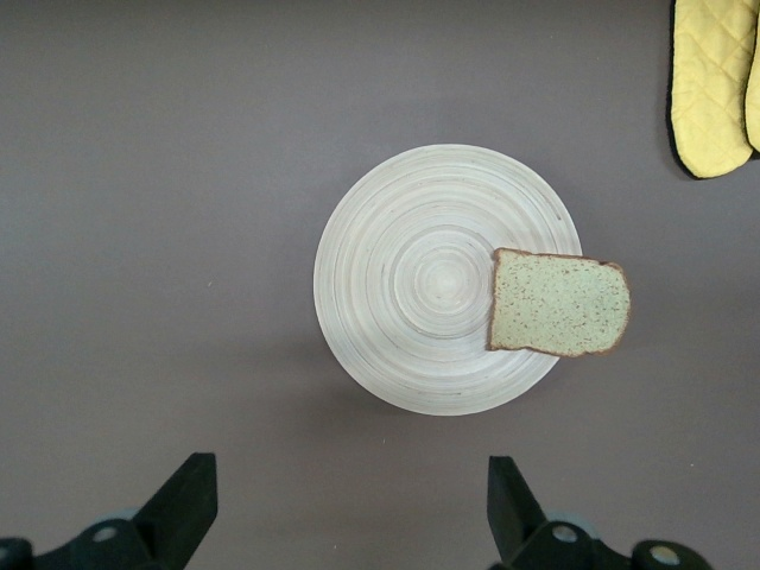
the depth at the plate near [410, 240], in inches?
20.6
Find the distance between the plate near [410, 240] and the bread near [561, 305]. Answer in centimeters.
17.9
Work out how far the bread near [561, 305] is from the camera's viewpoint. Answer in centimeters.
49.4
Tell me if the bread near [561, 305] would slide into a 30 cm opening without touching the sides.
Yes
